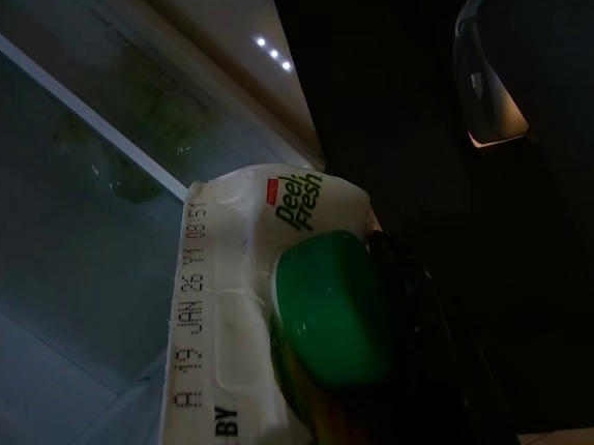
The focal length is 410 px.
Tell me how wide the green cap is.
19 mm
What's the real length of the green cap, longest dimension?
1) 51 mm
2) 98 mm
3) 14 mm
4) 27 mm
4
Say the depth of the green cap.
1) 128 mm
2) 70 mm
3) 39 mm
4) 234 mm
2
